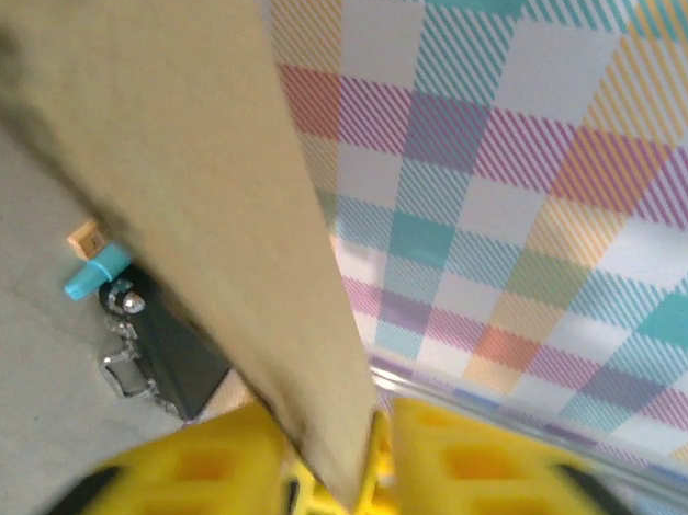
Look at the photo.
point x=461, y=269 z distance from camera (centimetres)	63.1
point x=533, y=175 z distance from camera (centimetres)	49.3
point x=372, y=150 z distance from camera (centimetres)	55.3
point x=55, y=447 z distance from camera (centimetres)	48.3
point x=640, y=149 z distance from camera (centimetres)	43.0
